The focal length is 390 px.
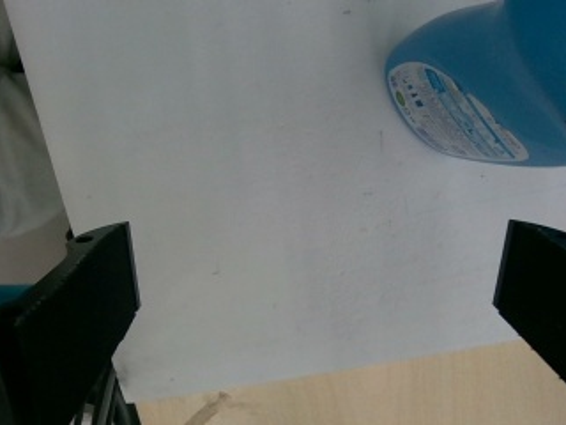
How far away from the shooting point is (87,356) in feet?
0.248

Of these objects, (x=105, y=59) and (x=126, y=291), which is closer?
(x=126, y=291)

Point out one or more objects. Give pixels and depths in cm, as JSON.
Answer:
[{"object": "blue bottle", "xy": [536, 80], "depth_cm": 12.9}]

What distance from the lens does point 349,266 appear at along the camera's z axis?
296 mm

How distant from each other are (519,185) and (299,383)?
0.777 feet

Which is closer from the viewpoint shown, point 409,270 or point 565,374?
point 565,374

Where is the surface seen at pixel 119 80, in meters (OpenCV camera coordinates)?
(-0.112, -0.090, 0.259)

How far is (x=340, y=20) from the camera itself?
0.258 meters

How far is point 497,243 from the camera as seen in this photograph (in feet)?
0.975

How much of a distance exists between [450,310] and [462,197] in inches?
3.58

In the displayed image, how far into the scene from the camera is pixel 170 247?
0.286 m

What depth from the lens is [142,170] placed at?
273mm

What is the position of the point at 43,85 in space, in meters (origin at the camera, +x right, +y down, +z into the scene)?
(-0.164, -0.087, 0.258)

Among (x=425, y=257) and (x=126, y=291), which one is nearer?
(x=126, y=291)

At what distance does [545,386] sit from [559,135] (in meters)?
0.285

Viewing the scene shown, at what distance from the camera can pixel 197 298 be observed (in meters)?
0.295

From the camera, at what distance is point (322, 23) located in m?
0.258

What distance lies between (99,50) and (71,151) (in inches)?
2.84
